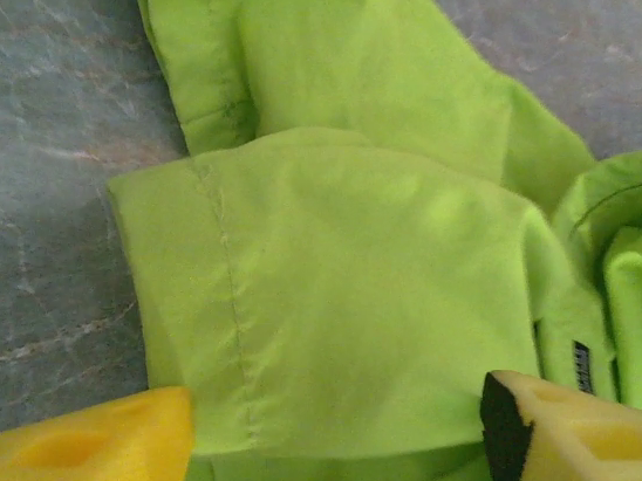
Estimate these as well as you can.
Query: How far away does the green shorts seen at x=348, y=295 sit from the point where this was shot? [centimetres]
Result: 11.7 cm
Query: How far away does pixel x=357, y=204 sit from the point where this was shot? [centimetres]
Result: 12.0 cm
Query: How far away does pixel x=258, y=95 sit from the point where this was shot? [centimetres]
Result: 13.4 cm
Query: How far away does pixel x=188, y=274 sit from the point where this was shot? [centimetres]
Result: 10.5 cm
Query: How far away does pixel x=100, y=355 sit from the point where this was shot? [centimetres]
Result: 13.1 cm
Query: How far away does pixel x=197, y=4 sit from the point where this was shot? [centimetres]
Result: 12.6 cm
